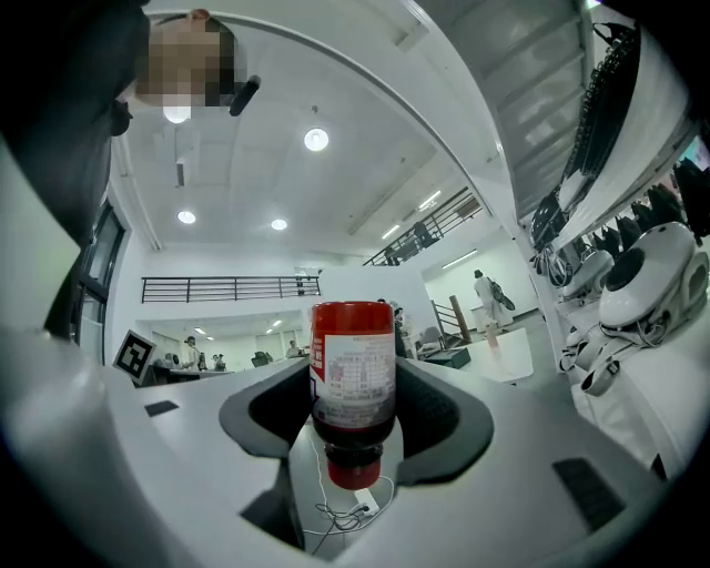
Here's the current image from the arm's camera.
Could you estimate how far the bottle seen at (x=352, y=383) is from the camera? No need to be exact. 0.1 m
Hey, which is nearer the camera, the surface at (x=401, y=217) or the surface at (x=450, y=199)? the surface at (x=450, y=199)
camera to the surface at (x=438, y=320) distance pls
No need to be exact. 3.1 m
